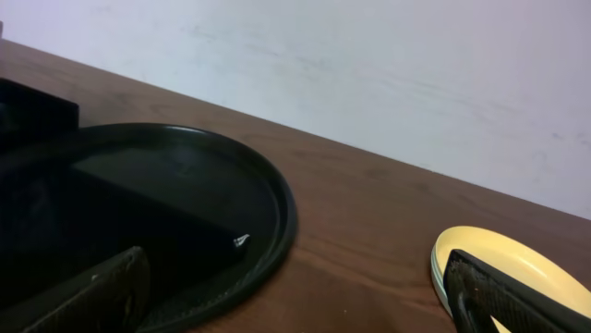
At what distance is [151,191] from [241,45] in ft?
1.275

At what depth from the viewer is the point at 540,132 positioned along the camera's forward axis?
0.511 meters

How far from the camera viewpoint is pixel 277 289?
28.8 centimetres

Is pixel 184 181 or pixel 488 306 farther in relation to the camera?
pixel 184 181

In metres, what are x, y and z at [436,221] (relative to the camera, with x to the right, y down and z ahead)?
(0.212, 0.083, 0.440)

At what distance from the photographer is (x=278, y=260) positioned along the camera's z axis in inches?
12.24

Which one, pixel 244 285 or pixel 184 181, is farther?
pixel 184 181

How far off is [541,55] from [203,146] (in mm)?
557

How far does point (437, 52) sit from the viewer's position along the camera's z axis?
515mm

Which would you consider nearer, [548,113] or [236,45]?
[548,113]

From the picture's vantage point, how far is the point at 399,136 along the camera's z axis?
592 mm

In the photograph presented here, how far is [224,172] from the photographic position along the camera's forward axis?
43.6cm

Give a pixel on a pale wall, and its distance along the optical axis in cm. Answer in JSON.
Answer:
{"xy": [369, 64], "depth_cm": 55.8}

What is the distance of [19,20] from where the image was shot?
0.800m

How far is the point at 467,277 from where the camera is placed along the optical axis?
0.087m

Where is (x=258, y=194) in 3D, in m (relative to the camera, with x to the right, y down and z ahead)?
(-0.047, 0.040, 0.406)

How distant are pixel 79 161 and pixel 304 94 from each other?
0.408 metres

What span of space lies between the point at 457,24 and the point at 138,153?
544 mm
